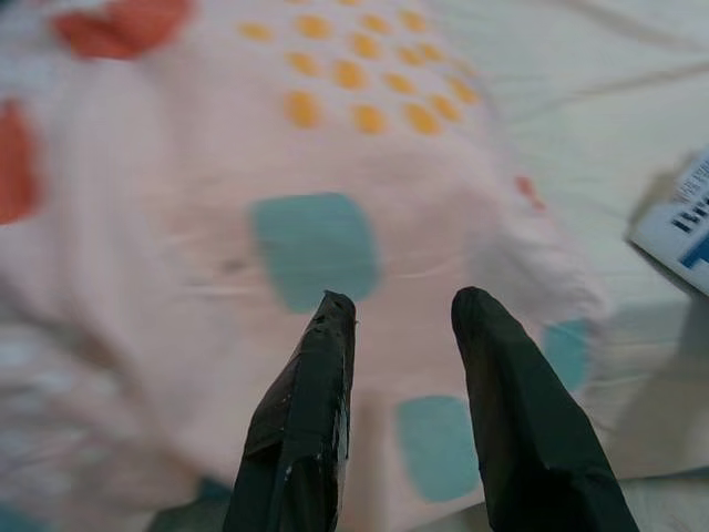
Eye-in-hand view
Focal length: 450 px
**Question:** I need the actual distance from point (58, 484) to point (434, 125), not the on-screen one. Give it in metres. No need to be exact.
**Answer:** 0.27 metres

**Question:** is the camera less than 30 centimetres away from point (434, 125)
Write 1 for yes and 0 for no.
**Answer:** 1

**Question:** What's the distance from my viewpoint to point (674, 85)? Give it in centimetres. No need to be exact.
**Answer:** 32 centimetres

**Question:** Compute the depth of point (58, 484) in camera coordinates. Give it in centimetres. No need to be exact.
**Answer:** 24 centimetres

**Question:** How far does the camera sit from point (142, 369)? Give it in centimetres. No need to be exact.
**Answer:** 16 centimetres

